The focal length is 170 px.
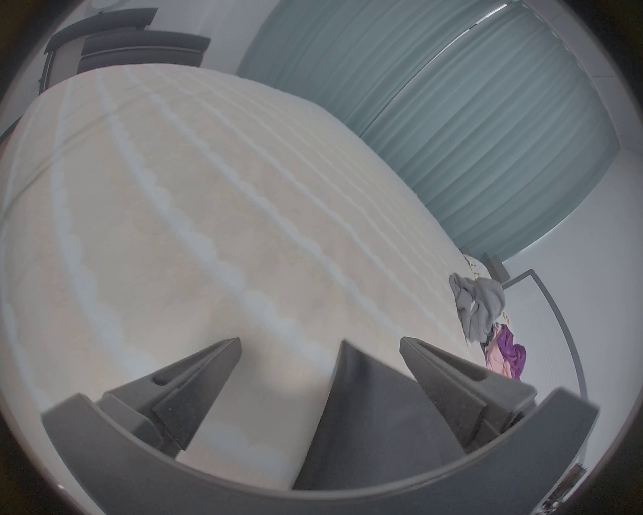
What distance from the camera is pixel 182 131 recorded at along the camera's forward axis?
0.465 feet

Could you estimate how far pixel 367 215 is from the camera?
288 millimetres

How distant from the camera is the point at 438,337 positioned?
0.751 ft

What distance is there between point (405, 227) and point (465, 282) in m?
0.266

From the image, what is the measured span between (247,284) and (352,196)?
24.7 cm

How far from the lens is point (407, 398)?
0.121 metres

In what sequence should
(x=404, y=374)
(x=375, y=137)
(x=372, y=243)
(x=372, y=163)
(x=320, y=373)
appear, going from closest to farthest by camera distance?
(x=320, y=373) → (x=404, y=374) → (x=372, y=243) → (x=372, y=163) → (x=375, y=137)

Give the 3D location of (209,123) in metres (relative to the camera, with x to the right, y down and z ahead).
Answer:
(-0.154, -0.186, 0.177)

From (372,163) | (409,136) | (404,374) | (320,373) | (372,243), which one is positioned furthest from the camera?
(409,136)

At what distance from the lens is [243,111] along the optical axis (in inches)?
9.88

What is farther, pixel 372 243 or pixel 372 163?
pixel 372 163

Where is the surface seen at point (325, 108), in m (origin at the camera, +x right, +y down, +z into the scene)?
(0.036, -1.255, 1.188)

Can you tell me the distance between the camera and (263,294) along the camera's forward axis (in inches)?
4.54

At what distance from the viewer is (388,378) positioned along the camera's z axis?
5.02 inches

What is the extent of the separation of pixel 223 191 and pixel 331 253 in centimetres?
12.0

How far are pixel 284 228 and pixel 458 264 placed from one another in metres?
0.880

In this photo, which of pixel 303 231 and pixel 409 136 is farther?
pixel 409 136

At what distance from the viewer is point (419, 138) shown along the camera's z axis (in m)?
1.041

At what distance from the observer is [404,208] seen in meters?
0.515

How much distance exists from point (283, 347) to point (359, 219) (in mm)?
216

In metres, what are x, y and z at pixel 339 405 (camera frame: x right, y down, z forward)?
(0.012, 0.098, 0.093)

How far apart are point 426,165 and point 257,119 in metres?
1.350

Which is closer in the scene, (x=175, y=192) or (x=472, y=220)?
(x=175, y=192)
